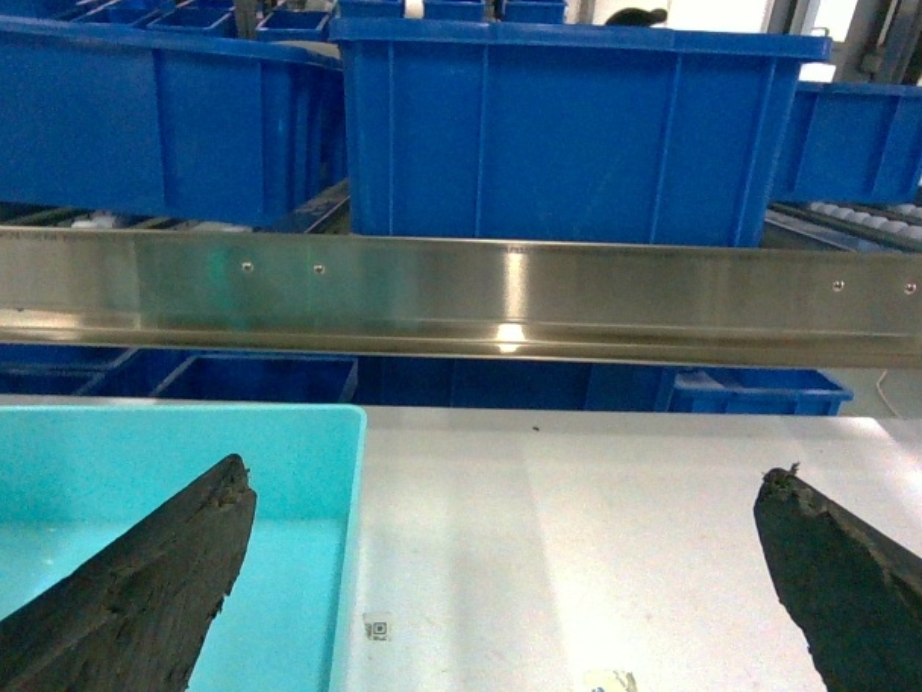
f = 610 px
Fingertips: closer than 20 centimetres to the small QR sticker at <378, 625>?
Nope
